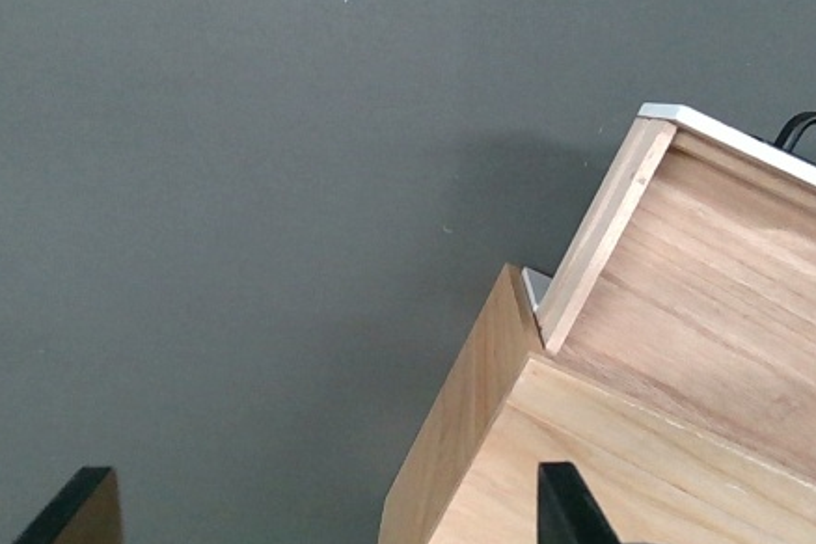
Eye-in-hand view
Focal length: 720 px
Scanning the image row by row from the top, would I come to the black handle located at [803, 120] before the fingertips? Yes.
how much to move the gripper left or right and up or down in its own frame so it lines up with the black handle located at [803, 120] You'd move 261 millimeters right and 109 millimeters up.
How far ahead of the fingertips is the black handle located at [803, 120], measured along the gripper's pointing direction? Roughly 269 millimeters ahead of the tips.
